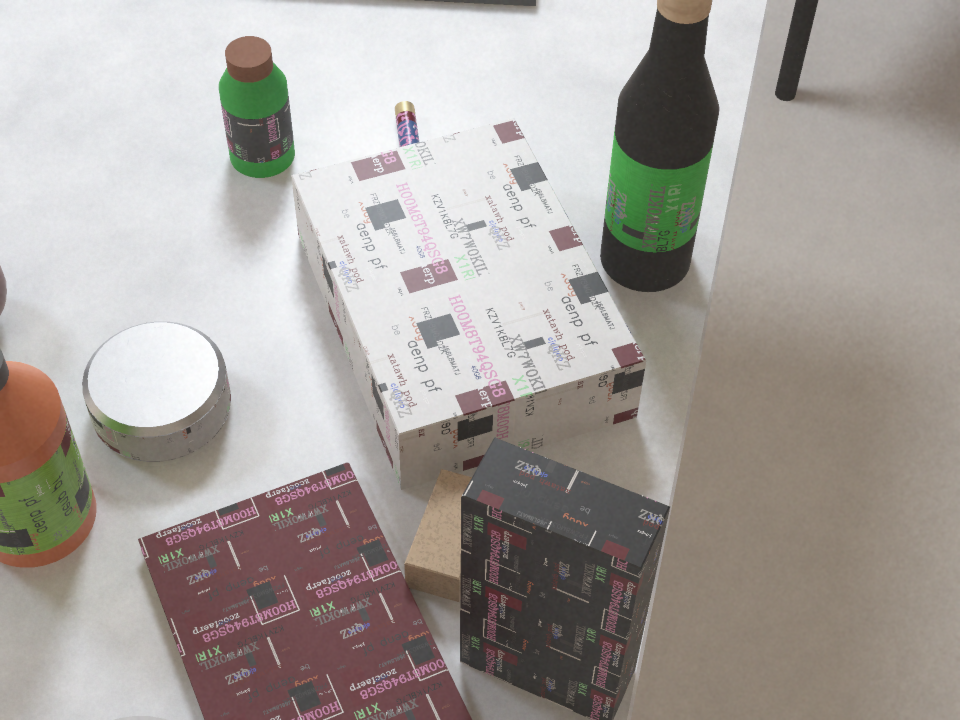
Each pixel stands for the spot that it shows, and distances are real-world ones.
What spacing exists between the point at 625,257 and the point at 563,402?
13.1cm

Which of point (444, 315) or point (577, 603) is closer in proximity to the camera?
point (577, 603)

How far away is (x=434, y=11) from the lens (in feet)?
3.858

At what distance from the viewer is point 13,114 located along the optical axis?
110.5 cm

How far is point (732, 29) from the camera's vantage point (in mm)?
1169

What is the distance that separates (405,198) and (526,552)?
0.323 m

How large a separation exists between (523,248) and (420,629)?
0.246 metres

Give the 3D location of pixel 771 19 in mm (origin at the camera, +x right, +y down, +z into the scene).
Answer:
(414, -483, 2218)

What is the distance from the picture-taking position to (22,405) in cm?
80.8

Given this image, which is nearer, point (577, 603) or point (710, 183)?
point (577, 603)

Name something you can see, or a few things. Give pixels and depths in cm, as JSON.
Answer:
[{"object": "bottle", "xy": [256, 109], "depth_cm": 102.0}]

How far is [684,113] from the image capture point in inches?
35.29

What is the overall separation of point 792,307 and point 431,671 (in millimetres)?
1163

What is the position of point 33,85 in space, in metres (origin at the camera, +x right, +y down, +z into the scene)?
(-0.321, -0.197, 1.123)

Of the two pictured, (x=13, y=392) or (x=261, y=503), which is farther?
(x=261, y=503)

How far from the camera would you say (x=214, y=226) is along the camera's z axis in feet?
3.429

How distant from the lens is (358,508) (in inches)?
35.51

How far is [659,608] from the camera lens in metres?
1.659
